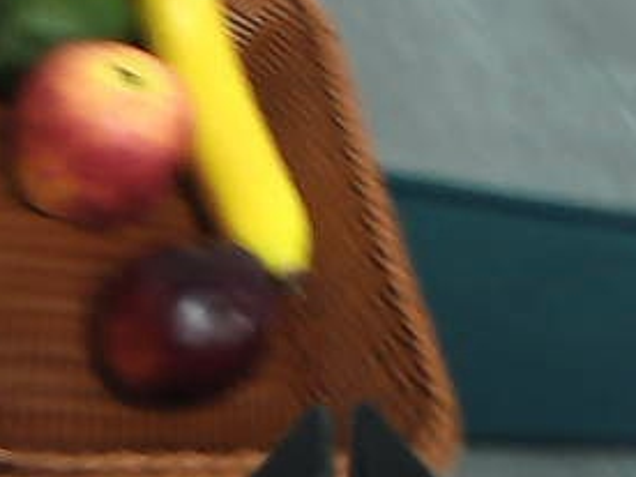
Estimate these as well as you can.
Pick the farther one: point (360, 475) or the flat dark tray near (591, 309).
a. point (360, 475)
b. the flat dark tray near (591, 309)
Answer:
b. the flat dark tray near (591, 309)
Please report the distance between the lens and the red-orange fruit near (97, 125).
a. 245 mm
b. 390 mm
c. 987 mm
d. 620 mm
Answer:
b. 390 mm
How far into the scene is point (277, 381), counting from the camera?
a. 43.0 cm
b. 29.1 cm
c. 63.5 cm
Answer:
a. 43.0 cm
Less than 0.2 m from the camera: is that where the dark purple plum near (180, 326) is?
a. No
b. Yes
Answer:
a. No
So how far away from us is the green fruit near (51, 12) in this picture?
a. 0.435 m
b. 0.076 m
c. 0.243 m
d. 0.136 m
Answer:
a. 0.435 m
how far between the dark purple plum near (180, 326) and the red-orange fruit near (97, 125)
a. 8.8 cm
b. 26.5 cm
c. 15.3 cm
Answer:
a. 8.8 cm
